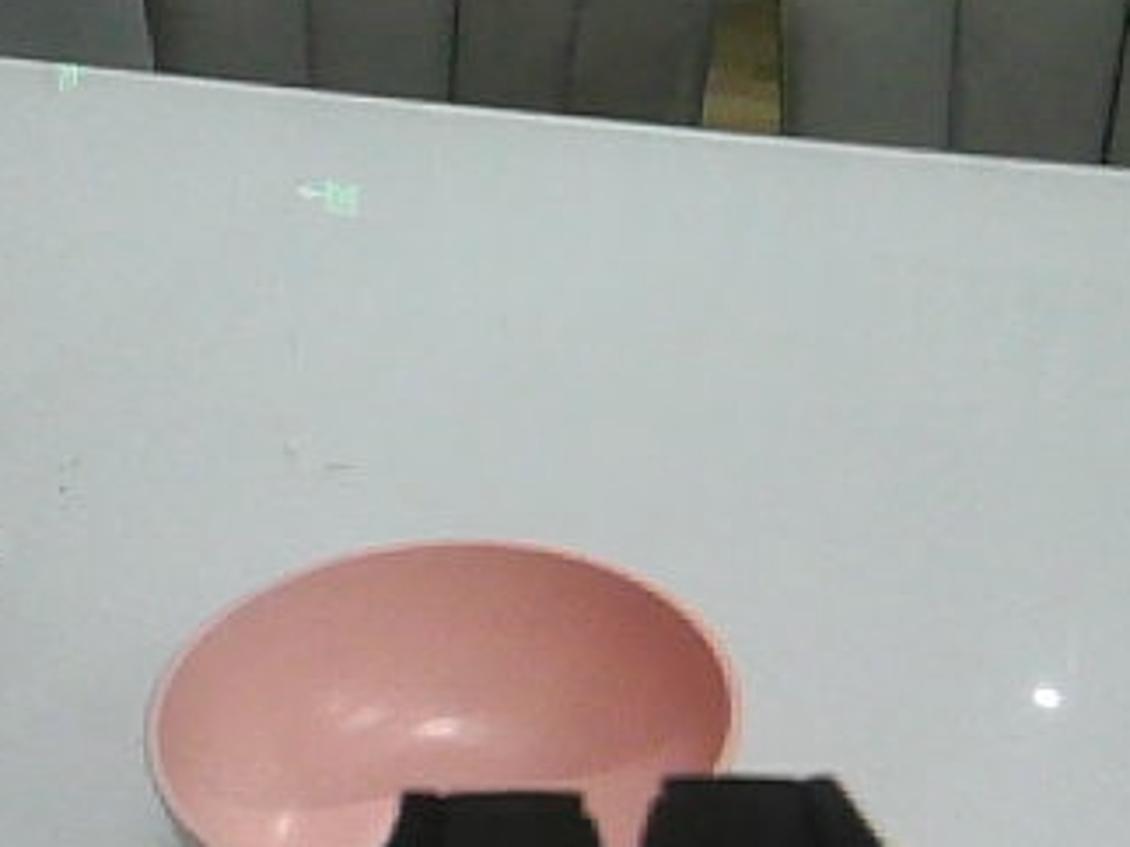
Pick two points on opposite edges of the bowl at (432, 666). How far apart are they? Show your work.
Real size ≈ 13.3 cm
Edge pixels: (171, 809), (718, 648)
Apparent size = sqrt((718 - 171)^2 + (809 - 648)^2) = 570 px
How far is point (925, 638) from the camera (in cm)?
50.9
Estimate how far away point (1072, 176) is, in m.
0.852
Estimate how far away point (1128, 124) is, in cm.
122.6
